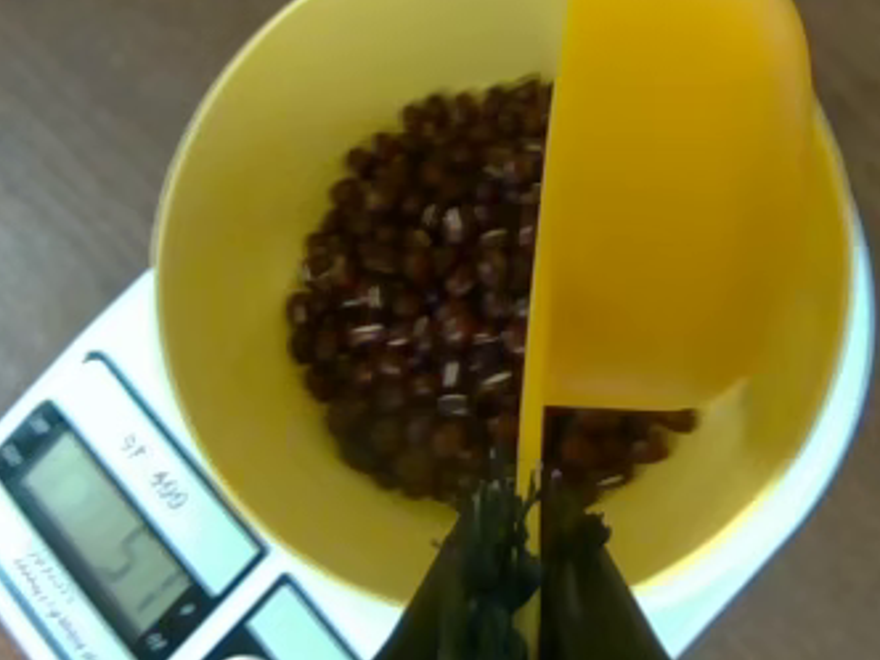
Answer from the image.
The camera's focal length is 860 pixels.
### If I add a logo on one half, which half keeps it off the display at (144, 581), left or right? Return JSON.
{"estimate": "right"}

### For someone standing behind the camera and looking the same way, is the display to their left or right? Return JSON.
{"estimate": "left"}

